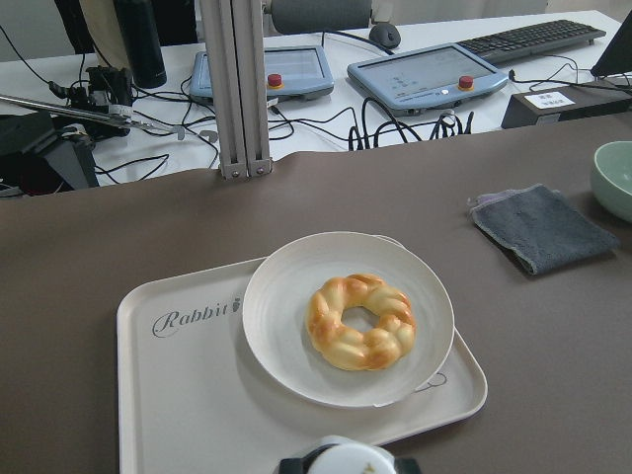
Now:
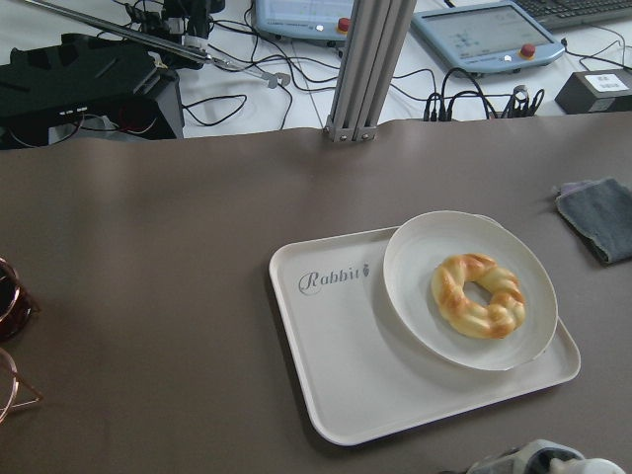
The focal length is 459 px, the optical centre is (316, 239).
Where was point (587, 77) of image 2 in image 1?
[527, 97]
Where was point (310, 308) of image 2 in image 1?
[161, 351]
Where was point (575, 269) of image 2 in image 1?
[493, 284]
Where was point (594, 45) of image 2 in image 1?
[546, 72]
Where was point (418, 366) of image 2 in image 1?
[279, 410]
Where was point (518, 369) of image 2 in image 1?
[407, 405]
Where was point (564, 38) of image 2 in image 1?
[512, 69]
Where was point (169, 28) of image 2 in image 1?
[95, 100]
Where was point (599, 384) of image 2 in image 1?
[519, 419]
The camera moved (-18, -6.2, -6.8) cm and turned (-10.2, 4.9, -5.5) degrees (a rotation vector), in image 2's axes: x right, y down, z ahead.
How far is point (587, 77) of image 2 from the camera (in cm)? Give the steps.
In image 1: (527, 97)
Lens distortion: small
With the camera's turn undone = (527, 97) rotated by (10.2, -4.9, 5.5) degrees = (511, 29)
Shift in x = 511 - 587 = -76 px
Pixels from centre = 511 - 316 = 195 px
Depth = (focal length * move right - pixels from centre * move ahead) / shift = (459 * (-18) - 195 * (-6.8)) / (-76) = (-8262 - (-1326)) / (-76) = -6936 / (-76) = 91.3 cm
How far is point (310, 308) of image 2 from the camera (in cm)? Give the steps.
In image 1: (161, 351)
Lens distortion: small
With the camera's turn undone = (161, 351) rotated by (10.2, -4.9, 5.5) degrees = (114, 252)
Shift in x = 114 - 310 = -196 px
Pixels from centre = 114 - 316 = -202 px
Depth = (focal length * move right - pixels from centre * move ahead) / shift = (459 * (-18) - (-202) * (-6.8)) / (-196) = (-8262 - 1373.6) / (-196) = -9635.6 / (-196) = 49.2 cm
